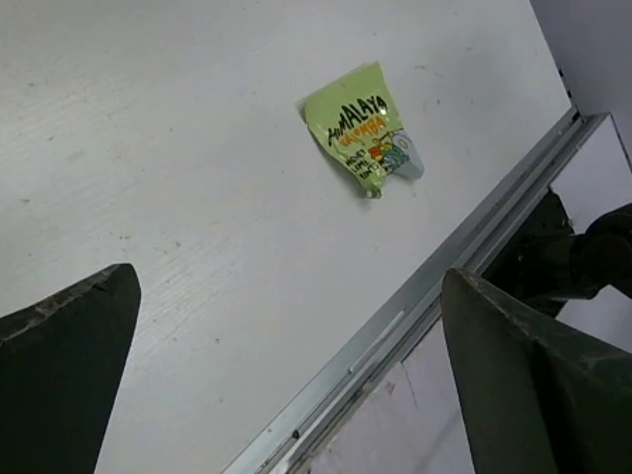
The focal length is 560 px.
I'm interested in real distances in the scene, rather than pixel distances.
<question>What is the Euclidean distance between the spot at (x=193, y=81) and the spot at (x=319, y=99)? Answer in a sentence.</question>
<answer>The spot at (x=319, y=99) lies at a distance from the spot at (x=193, y=81) of about 10.2 cm.</answer>
<question>From where this photo was taken, how far away is the spot at (x=319, y=99)? Answer in a sentence.</question>
<answer>The photo places the spot at (x=319, y=99) at a depth of 41.8 cm.</answer>
<question>Range to the spot at (x=460, y=471)? Answer in a sentence.</question>
<answer>Seen from the camera, the spot at (x=460, y=471) lies at a depth of 48.1 cm.</answer>
<question>The spot at (x=246, y=206) is how far from the spot at (x=524, y=134)? Answer in a sentence.</question>
<answer>Measured point to point, the spot at (x=524, y=134) and the spot at (x=246, y=206) are 36.2 cm apart.</answer>
<question>How much deeper does the spot at (x=483, y=188) sit in the image than the spot at (x=193, y=81)? Answer in a sentence.</question>
<answer>The spot at (x=483, y=188) is farther from the camera than the spot at (x=193, y=81) by 18.4 cm.</answer>
<question>Which is closer to the camera if you compare the spot at (x=524, y=134) and the spot at (x=246, y=206)? Answer in a sentence.</question>
<answer>Comparing how far the spot at (x=524, y=134) and the spot at (x=246, y=206) are from the camera, the nearer is the spot at (x=246, y=206).</answer>
<question>Give me the range from the camera to the spot at (x=556, y=325). Answer in a sentence.</question>
<answer>By my estimate, the spot at (x=556, y=325) is 10.1 cm from the camera.</answer>
<question>Tell me the distance between the spot at (x=460, y=471) and the spot at (x=483, y=188). Answer in a sentence.</question>
<answer>The vector from the spot at (x=460, y=471) to the spot at (x=483, y=188) has a length of 25.9 cm.</answer>
